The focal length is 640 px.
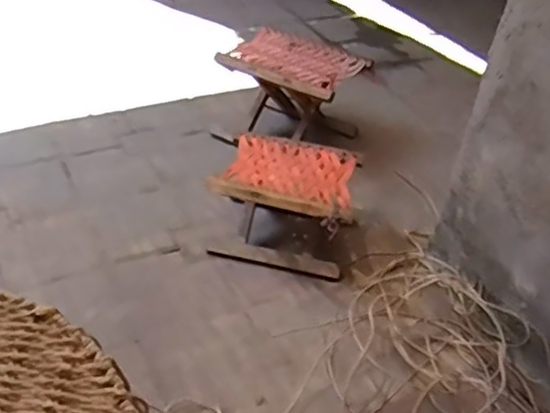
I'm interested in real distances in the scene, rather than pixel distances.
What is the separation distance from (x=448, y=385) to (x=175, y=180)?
818 millimetres

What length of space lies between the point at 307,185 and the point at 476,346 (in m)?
0.447

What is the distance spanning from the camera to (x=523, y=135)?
1.121 m

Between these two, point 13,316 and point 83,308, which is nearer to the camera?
point 13,316

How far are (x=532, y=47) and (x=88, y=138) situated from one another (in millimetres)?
1087

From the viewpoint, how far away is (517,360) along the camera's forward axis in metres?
1.192

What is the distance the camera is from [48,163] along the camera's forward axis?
61.72 inches

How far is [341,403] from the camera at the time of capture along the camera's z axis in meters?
1.093

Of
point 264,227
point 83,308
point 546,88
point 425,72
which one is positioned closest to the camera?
point 546,88

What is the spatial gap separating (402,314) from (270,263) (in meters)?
0.286

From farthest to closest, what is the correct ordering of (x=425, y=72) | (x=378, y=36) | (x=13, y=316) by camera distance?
(x=378, y=36) → (x=425, y=72) → (x=13, y=316)

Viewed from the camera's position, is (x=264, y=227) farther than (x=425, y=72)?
No

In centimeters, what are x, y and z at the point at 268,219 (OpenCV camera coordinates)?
(-1.6, 2.9, 146.5)

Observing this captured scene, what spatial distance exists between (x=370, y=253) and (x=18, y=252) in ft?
2.497

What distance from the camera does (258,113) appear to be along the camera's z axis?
1.740 meters

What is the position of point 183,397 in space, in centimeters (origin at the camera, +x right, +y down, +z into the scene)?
(-15.1, 31.5, 105.6)

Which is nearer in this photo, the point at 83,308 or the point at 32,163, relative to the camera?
the point at 83,308

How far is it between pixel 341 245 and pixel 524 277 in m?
0.398

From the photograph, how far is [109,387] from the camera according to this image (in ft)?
1.368

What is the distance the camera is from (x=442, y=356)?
1.218 m

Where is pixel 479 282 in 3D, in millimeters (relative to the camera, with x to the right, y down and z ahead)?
(402, 148, 1278)

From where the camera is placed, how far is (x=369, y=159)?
1756 mm

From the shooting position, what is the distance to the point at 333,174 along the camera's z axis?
134.1 centimetres
